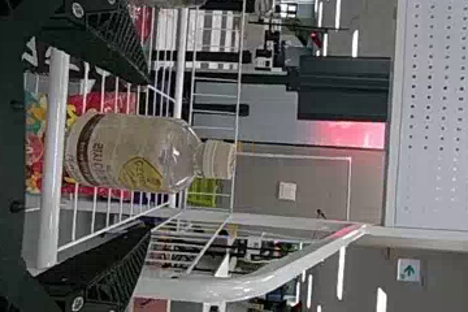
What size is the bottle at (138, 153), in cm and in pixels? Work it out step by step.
Physical span ≈ 12.4 cm
Edge pixels: (65, 147), (234, 161)
Apparent span = sqrt((234 - 65)^2 + (161 - 147)^2) = 170 px
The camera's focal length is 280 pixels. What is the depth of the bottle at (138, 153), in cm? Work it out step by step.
Distance = focal length * physical span / apparent span = 280 * 12.4 / 170 = 20.4 cm
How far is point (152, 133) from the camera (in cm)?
20.7
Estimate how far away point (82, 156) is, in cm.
20.3
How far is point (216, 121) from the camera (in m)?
2.212
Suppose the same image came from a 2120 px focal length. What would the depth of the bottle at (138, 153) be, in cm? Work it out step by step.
Distance = focal length * physical span / apparent span = 2120 * 12.4 / 170 = 154.6 cm
